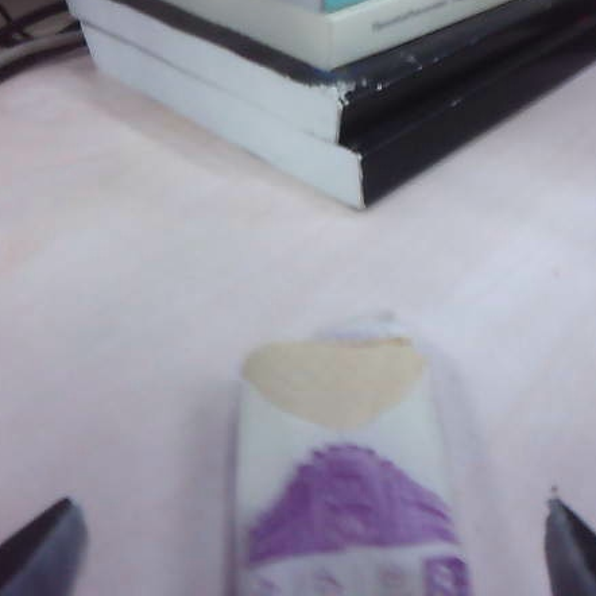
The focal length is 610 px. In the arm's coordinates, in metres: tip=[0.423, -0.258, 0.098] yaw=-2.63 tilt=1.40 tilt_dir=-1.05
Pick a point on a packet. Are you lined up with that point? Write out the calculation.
Packet: at (348, 483)
Spot straight below the gripper: below the image
Error right in the image ≈ 0.003 m
Error up in the image ≈ 0.030 m
Image right, in the arm's axes = (cos(yaw), sin(yaw)) = (cos(-2.63), sin(-2.63)) = (-0.872, -0.490)
Image up, in the arm's axes = (-sin(yaw), cos(yaw)) = (0.490, -0.872)
Move = error right * image right + error up * image up = 0.003 * (-0.872, -0.490) + 0.030 * (0.490, -0.872) = (0.012, -0.028) m
New position = tip + move = (0.423, -0.258) + (0.012, -0.028) = (0.435, -0.286) m
Distance to move = sqrt(0.012^2 + (-0.028)^2) = 0.030 m
Lined up (within 0.02 m)? 0.030 >= 0.02, so no
